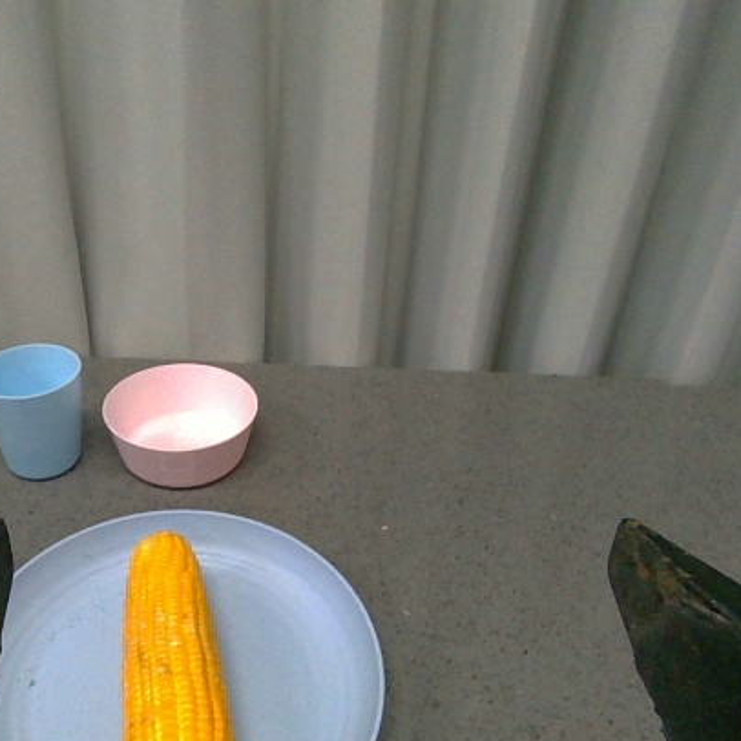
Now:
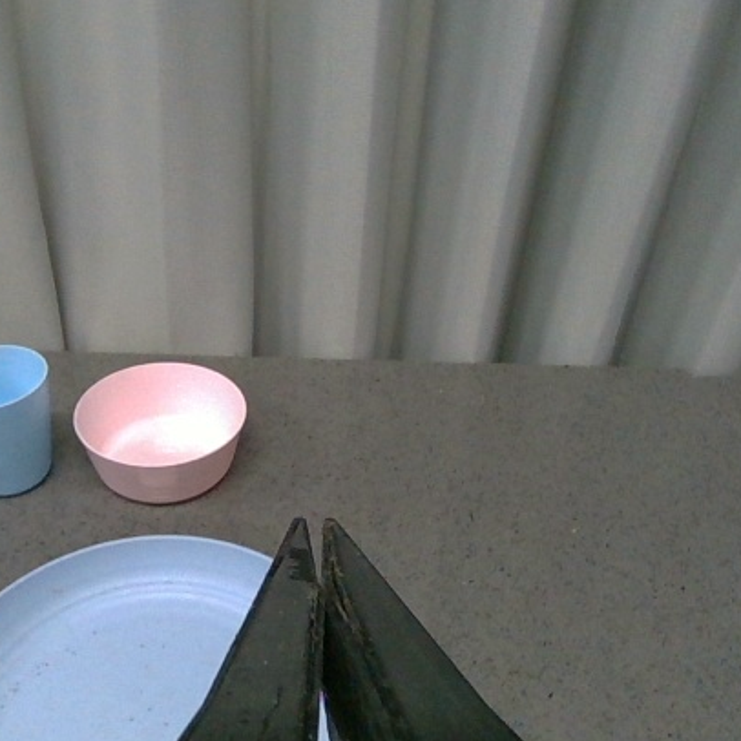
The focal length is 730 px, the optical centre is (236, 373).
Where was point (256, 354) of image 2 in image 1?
[267, 361]
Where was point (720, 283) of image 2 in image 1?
[694, 298]
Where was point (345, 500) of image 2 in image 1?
[346, 488]
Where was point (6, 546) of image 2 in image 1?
[40, 522]
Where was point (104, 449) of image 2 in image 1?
[130, 437]
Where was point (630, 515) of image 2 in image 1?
[606, 504]
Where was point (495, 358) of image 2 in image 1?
[490, 365]
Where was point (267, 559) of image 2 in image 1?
[277, 532]
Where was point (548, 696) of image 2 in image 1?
[523, 653]
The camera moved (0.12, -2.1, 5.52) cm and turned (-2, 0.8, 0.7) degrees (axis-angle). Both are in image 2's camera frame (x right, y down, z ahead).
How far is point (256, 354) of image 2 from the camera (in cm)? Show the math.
In image 1: (267, 361)
Lens distortion: small
Without the rotation = (267, 361) rotated by (2, -0.8, -0.7) degrees = (257, 335)
Parallax in y = 335 - 354 = -19 px
Pixels from centre = 335 - 373 = -38 px
Depth = (focal length * move down - pixels from centre * move ahead) / parallax = (730 * (-2.1) - (-38) * 5.52) / (-19) = (-1533 - (-209.76)) / (-19) = -1323.24 / (-19) = 69.6 cm
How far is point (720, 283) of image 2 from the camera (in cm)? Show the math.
In image 1: (694, 298)
Lens distortion: small
Without the rotation = (694, 298) rotated by (2, -0.8, -0.7) degrees = (681, 267)
Parallax in x = 681 - 720 = -39 px
Pixels from centre = 681 - 236 = 445 px
Depth = (focal length * move right - pixels from centre * move ahead) / parallax = (730 * 0.12 - 445 * 5.52) / (-39) = (87.6 - 2456.4) / (-39) = -2368.8 / (-39) = 60.7 cm
